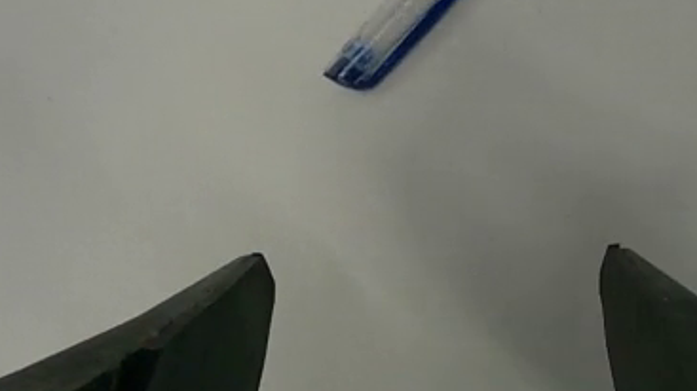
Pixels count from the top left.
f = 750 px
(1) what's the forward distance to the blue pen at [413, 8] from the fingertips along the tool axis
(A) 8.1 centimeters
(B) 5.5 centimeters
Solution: A
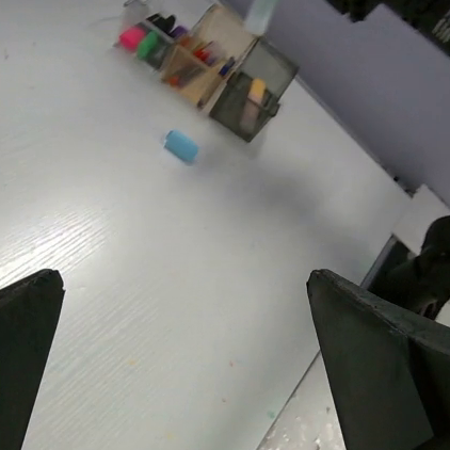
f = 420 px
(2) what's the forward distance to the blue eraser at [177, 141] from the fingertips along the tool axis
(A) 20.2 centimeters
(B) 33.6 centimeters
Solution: B
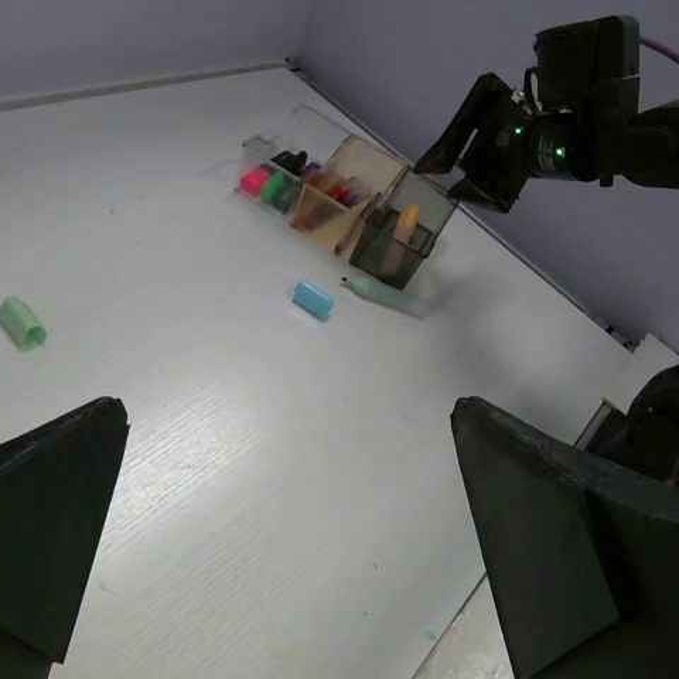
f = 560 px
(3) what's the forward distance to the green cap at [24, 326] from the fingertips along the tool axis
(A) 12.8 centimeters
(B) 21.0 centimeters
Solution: B
